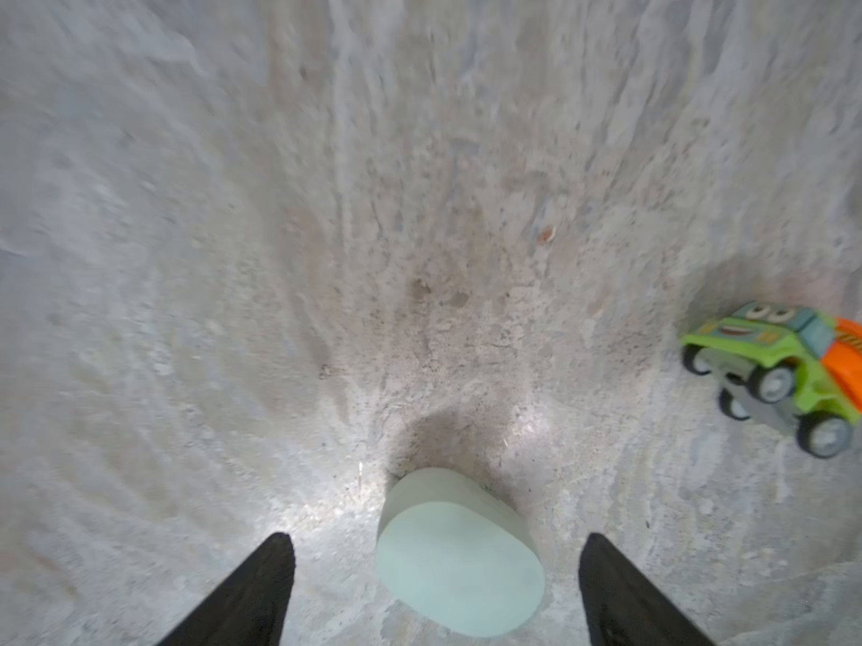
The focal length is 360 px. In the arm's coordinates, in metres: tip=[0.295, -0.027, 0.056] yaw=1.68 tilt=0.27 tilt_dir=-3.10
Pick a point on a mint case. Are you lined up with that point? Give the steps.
Mint case: at (457, 565)
Spot straight below the gripper: (432, 505)
Error right in the image ≈ 0.009 m
Error up in the image ≈ -0.021 m
Image right, in the arm's axes = (cos(yaw), sin(yaw)) = (cos(1.68), sin(1.68)) = (-0.109, 0.994)
Image up, in the arm's axes = (-sin(yaw), cos(yaw)) = (-0.994, -0.109)
Move = error right × image right + error up × image up = 0.009 × (-0.109, 0.994) + (-0.021) × (-0.994, -0.109) = (0.020, 0.011) m
Goal = tip + move = (0.295, -0.027) + (0.020, 0.011) = (0.315, -0.016) m
Length of the move = √(0.020² + 0.011²) = 0.023 m
Lined up (within 0.02 m)? 0.023 ≥ 0.02, so no
